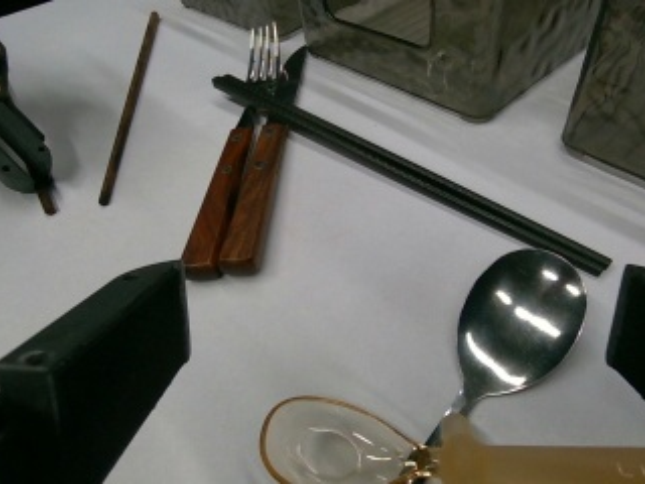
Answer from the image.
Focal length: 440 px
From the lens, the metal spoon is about 14.0 centimeters away.
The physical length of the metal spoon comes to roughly 5.4 centimeters.
